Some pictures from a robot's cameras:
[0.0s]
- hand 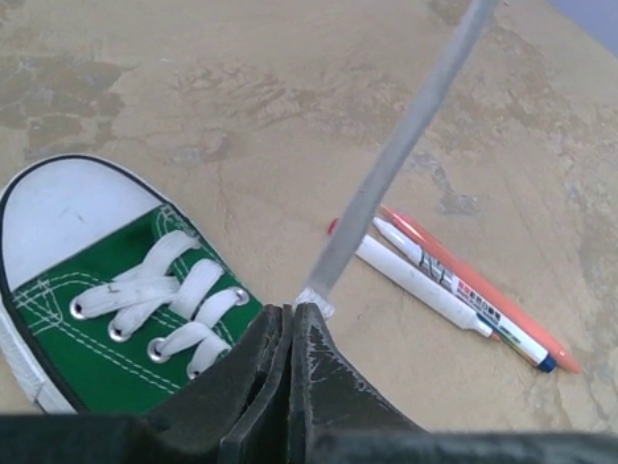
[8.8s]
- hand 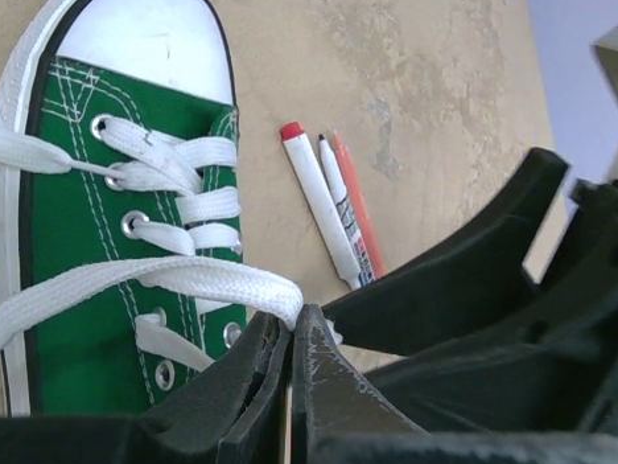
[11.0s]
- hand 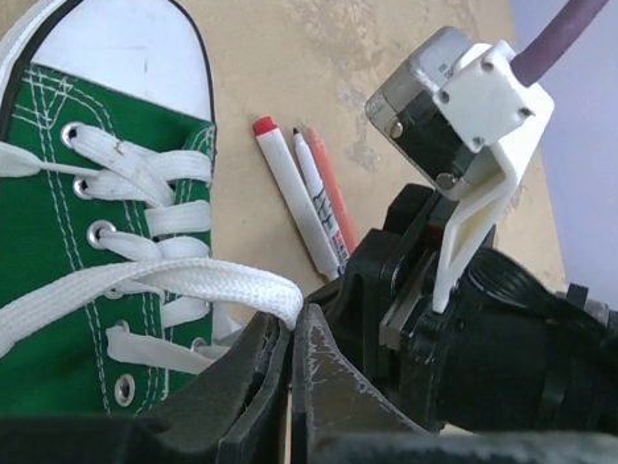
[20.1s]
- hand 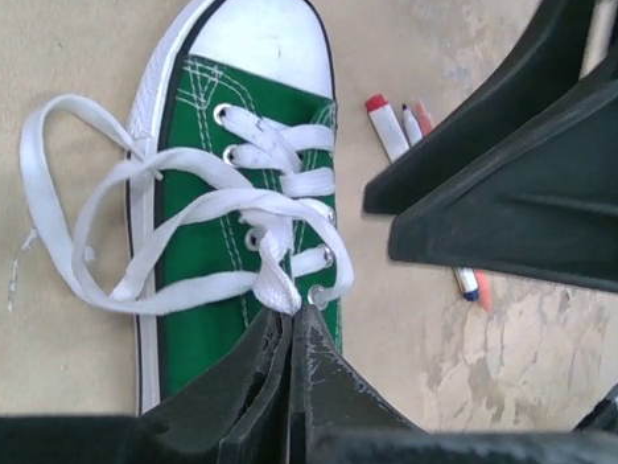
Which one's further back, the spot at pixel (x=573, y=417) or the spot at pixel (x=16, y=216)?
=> That would be the spot at pixel (x=573, y=417).
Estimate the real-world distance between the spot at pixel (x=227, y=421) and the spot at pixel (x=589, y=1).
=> roughly 7.3 inches
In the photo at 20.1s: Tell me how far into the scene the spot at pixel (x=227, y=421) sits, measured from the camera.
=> Close to 2.9 inches.
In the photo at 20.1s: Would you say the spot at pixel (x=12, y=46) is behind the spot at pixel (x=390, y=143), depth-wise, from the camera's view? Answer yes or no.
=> No
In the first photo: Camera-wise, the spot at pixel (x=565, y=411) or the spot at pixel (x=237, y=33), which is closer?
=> The spot at pixel (x=565, y=411) is in front.
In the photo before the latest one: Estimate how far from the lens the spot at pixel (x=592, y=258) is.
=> 25.5 inches, roughly.
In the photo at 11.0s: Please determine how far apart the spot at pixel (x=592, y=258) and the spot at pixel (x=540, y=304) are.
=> Around 20.6 inches, point to point.
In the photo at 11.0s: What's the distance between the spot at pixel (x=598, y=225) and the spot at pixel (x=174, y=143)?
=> Best guess: 22.4 inches.
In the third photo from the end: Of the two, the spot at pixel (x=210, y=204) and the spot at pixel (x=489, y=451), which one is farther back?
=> The spot at pixel (x=210, y=204) sits farther back.
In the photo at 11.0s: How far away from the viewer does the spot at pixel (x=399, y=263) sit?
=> 7.0 inches, roughly.
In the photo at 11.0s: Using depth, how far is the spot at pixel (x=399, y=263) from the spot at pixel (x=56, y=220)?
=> roughly 4.4 inches
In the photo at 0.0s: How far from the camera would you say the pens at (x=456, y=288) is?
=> Roughly 12.4 inches.
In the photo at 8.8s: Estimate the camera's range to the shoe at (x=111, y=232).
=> That's 7.1 inches.
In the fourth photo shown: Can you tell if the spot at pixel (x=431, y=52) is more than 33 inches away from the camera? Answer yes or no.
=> No
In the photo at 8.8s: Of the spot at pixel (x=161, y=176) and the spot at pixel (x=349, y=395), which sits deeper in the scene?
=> The spot at pixel (x=161, y=176) is deeper.
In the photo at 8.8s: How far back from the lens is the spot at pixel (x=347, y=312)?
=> Roughly 9.3 inches from the viewpoint.
